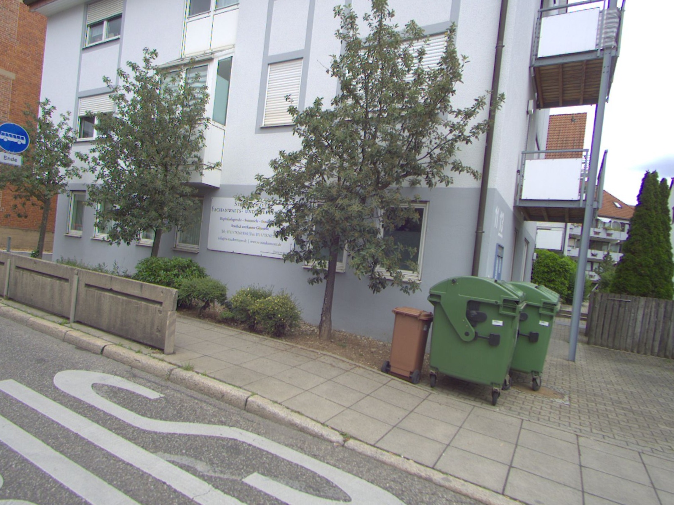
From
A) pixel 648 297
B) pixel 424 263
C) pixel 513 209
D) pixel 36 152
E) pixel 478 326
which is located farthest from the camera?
pixel 648 297

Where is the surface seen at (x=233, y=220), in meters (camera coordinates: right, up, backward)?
(-2.39, 0.71, -9.44)

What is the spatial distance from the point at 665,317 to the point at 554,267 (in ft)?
37.4

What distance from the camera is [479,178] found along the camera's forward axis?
6.14 meters

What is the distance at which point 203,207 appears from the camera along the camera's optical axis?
1010 cm

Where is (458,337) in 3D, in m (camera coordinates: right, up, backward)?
(1.46, -0.99, -5.06)

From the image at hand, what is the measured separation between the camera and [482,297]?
16.1 feet

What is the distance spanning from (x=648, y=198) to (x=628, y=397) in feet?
34.4

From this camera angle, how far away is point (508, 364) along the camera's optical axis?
4864mm

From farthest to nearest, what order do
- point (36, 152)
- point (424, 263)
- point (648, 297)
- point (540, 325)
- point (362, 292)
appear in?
point (648, 297) → point (36, 152) → point (362, 292) → point (424, 263) → point (540, 325)

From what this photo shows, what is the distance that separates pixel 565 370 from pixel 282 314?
5075mm

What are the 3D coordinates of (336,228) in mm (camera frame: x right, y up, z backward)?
(-20, 342, -6151)

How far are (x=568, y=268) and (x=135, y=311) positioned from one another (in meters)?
20.5

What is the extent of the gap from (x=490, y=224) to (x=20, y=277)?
26.0ft

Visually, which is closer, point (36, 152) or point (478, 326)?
point (478, 326)

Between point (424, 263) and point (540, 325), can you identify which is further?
point (424, 263)

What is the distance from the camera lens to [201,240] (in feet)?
32.5

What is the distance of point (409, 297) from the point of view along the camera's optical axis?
7.41 m

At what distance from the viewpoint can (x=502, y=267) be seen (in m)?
8.08

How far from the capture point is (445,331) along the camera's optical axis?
16.9 feet

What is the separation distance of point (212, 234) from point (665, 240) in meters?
14.2

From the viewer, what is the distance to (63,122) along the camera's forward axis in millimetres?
13191

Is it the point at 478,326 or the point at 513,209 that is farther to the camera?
the point at 513,209
